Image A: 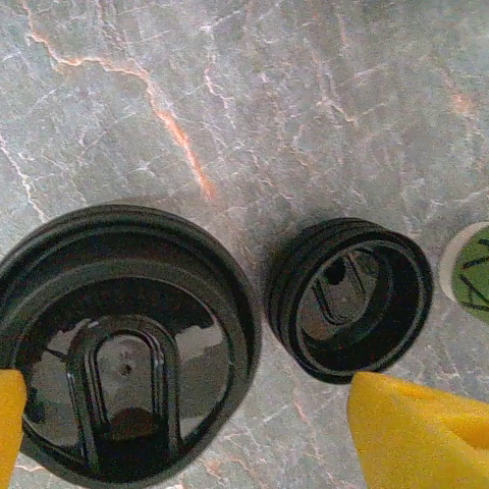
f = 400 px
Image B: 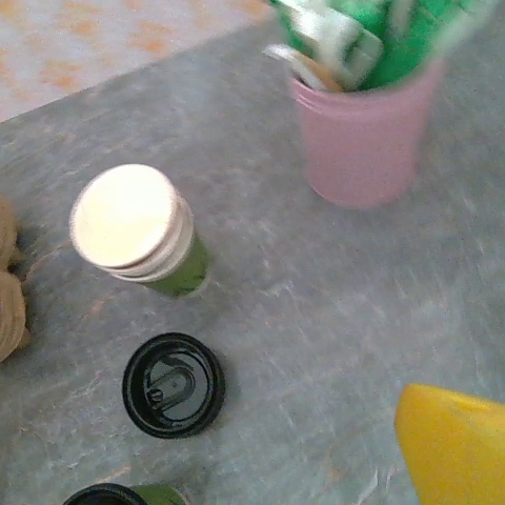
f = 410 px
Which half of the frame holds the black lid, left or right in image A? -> Right
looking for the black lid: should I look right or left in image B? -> Left
